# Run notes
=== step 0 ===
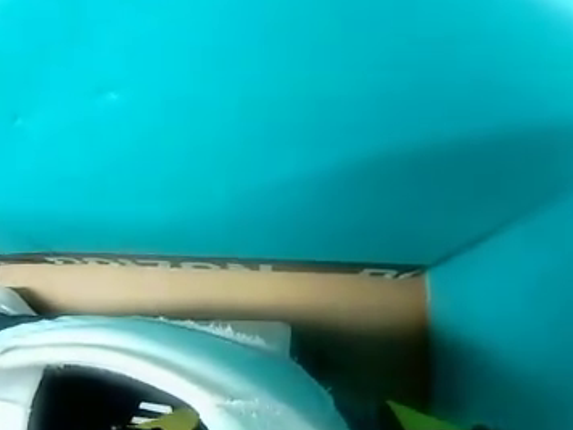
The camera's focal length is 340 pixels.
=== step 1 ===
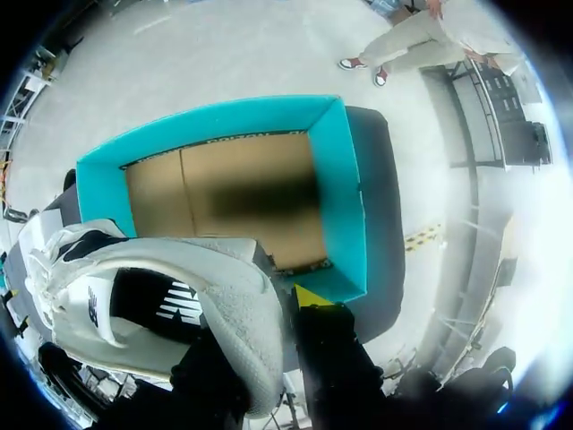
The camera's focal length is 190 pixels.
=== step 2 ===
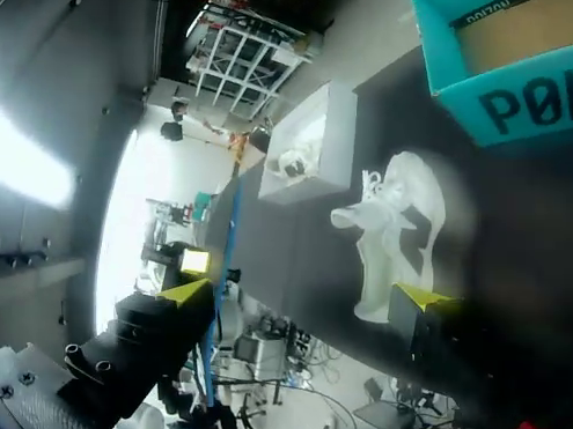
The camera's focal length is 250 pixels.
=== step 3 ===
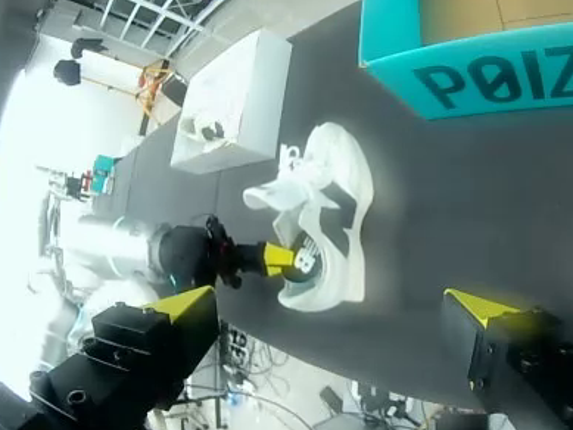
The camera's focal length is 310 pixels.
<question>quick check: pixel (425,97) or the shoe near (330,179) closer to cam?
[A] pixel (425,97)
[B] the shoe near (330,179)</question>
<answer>[A] pixel (425,97)</answer>
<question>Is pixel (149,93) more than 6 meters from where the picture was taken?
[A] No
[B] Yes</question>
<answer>[A] No</answer>
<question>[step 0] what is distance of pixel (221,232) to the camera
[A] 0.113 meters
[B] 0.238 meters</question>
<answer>[A] 0.113 meters</answer>
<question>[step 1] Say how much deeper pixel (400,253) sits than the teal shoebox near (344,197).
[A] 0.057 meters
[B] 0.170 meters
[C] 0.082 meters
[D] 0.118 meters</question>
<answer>[B] 0.170 meters</answer>
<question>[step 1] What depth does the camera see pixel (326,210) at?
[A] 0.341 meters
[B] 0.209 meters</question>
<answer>[A] 0.341 meters</answer>
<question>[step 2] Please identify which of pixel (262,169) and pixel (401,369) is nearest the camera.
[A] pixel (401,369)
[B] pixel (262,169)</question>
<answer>[A] pixel (401,369)</answer>
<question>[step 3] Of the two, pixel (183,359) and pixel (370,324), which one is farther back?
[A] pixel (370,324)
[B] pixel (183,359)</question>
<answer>[A] pixel (370,324)</answer>
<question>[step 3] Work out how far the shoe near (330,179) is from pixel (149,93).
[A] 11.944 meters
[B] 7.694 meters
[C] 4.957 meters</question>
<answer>[C] 4.957 meters</answer>
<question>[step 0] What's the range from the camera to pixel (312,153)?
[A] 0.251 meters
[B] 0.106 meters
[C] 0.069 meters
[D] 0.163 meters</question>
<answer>[C] 0.069 meters</answer>
